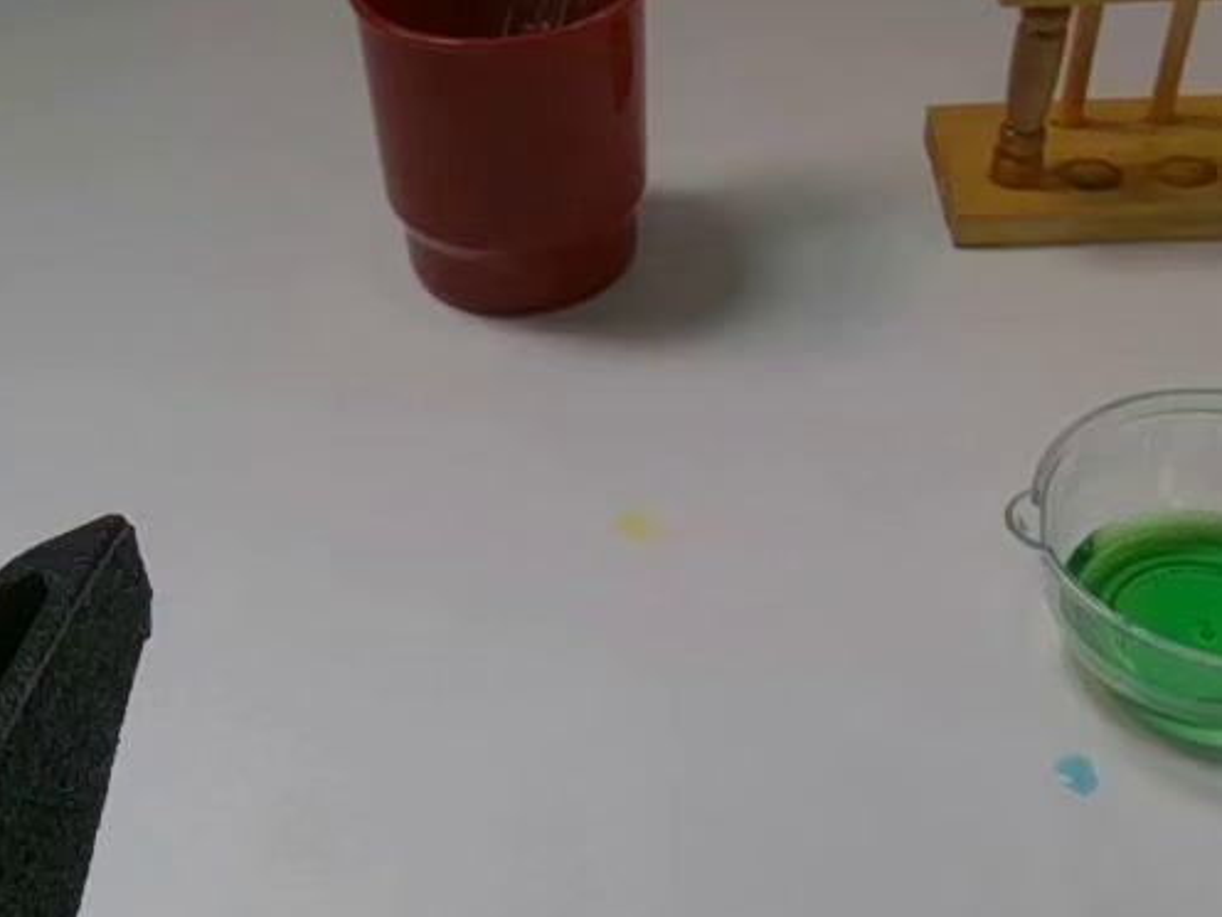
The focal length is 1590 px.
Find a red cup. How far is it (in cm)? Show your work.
Location: (508, 114)
Edge pixels: (375, 113), (641, 113)
Span in pixels = 641 − 375 = 266 px
True span ≈ 7.4 cm
Depth = focal length × true span ÷ span in pixels = 1590 × 7.4 ÷ 266 = 44.2 cm
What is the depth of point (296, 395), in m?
0.448
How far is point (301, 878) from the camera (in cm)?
34.0
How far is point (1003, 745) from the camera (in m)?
0.358
